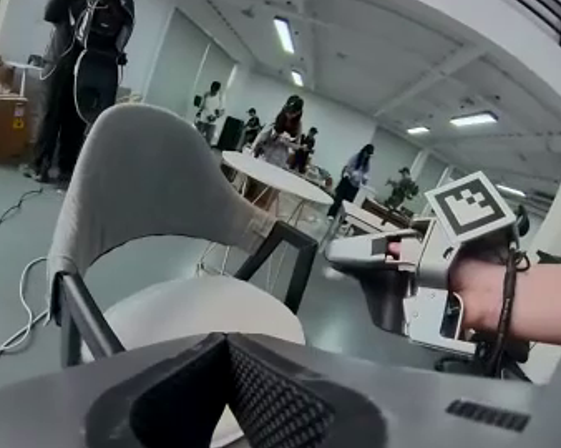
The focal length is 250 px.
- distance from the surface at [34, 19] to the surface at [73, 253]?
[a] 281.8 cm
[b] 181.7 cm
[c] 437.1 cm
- [a]
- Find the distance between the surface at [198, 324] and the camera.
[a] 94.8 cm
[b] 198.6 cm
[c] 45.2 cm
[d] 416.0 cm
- [c]
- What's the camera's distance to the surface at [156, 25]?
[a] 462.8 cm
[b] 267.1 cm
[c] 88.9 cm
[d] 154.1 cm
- [b]
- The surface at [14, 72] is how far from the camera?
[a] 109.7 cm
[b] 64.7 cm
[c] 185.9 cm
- [a]
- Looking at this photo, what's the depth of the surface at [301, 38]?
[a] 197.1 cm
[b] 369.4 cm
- [b]
